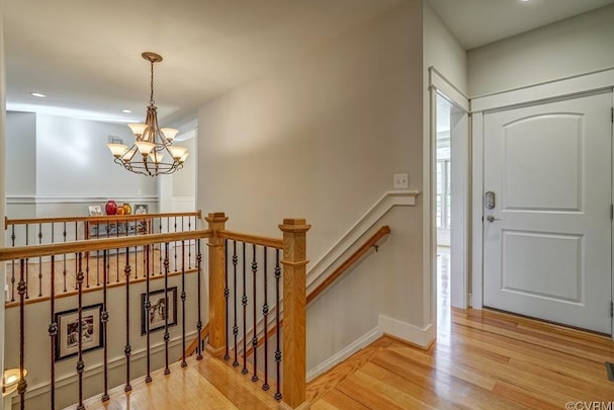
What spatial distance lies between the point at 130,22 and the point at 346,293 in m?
2.94

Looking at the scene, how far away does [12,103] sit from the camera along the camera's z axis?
4513 millimetres

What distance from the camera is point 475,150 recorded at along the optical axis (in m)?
2.91

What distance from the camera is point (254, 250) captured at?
1953 mm

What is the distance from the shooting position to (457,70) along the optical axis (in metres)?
2.72

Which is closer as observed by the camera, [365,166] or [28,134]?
[365,166]

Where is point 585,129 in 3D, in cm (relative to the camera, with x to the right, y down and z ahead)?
(224, -61, 236)

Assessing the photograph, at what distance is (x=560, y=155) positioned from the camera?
8.07 feet

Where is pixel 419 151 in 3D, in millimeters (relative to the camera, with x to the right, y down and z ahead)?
(822, -393, 2142)

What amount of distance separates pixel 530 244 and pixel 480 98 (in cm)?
144

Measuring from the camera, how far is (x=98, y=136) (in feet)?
18.8

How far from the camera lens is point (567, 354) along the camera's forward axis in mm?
2073

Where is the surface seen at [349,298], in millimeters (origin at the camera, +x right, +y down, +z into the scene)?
(376, 822, 2594)

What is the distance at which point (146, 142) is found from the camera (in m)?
2.83

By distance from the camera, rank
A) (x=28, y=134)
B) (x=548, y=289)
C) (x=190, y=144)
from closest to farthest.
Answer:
(x=548, y=289)
(x=28, y=134)
(x=190, y=144)

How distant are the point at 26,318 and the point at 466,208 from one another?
4833 mm

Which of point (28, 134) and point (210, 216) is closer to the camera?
point (210, 216)

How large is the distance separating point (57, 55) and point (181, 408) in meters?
3.51

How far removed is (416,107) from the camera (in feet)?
7.10

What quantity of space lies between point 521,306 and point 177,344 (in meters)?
4.35

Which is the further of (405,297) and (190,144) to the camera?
(190,144)

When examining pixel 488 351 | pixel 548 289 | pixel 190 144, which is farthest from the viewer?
pixel 190 144

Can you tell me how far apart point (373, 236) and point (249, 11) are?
2.04 meters
